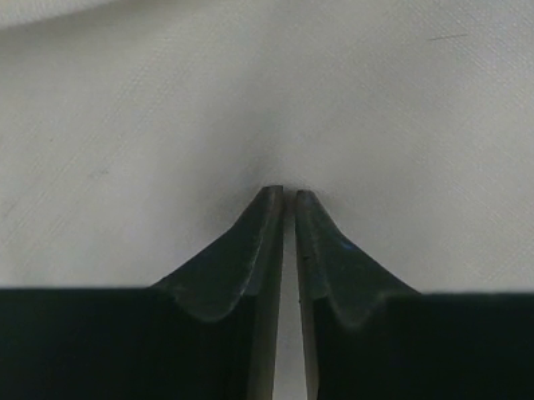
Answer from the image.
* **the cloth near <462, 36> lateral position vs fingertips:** 1.8 in right
